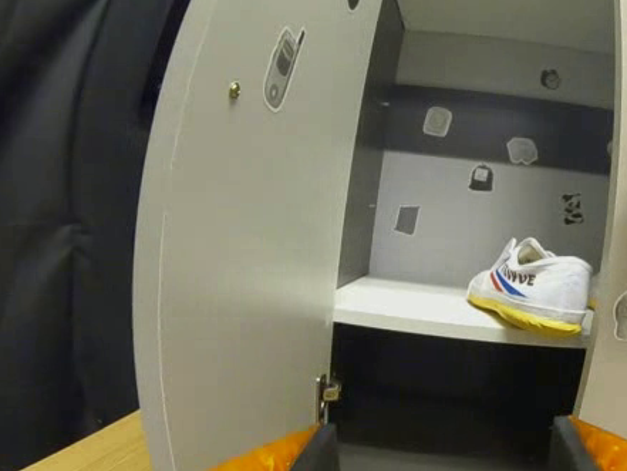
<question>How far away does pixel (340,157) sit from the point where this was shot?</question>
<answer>37.8 cm</answer>
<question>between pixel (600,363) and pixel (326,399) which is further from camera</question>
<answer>pixel (326,399)</answer>
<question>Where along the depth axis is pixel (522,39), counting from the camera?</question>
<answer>59.3 cm</answer>
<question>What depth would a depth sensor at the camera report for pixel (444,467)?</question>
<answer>41.3 cm</answer>
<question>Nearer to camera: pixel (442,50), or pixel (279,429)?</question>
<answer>pixel (279,429)</answer>
